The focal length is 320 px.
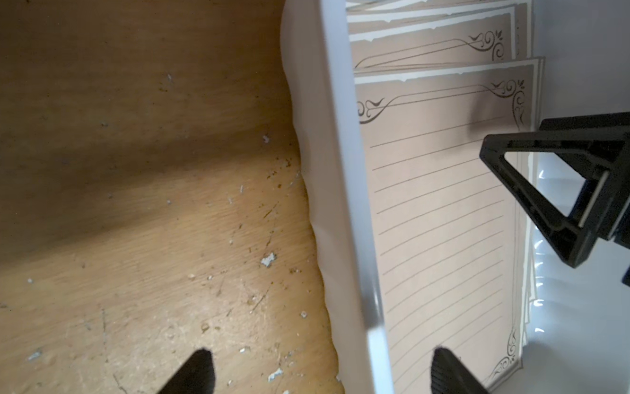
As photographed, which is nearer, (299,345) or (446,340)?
(299,345)

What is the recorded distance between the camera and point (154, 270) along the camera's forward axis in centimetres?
13.5

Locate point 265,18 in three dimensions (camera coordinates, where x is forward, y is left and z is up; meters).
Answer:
(0.139, 0.022, 0.075)

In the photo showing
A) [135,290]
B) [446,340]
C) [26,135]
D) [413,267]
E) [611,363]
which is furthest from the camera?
[611,363]

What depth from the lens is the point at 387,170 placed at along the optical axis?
0.594 feet

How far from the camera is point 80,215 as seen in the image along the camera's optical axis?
0.12 meters

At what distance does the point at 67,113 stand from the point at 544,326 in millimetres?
376

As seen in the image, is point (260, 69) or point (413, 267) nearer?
point (260, 69)

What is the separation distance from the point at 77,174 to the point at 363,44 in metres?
0.14

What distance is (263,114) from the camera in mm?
146

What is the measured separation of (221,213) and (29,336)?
0.08 meters

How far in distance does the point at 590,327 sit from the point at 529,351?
55mm

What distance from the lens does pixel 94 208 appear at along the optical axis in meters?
0.12

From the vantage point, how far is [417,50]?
17.7cm

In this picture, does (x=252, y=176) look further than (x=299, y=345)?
No

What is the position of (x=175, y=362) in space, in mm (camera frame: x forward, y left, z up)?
(146, 63, -70)

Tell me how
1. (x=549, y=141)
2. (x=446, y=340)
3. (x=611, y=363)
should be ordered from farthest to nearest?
(x=611, y=363) → (x=446, y=340) → (x=549, y=141)

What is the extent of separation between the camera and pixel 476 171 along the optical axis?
222 mm

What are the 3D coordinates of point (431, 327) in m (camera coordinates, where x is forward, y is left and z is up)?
(0.226, -0.081, -0.085)

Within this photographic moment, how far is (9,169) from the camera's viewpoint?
0.351 feet

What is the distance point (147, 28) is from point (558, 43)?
0.852 ft

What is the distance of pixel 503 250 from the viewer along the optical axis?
10.11 inches

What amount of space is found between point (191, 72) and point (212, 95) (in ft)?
0.04
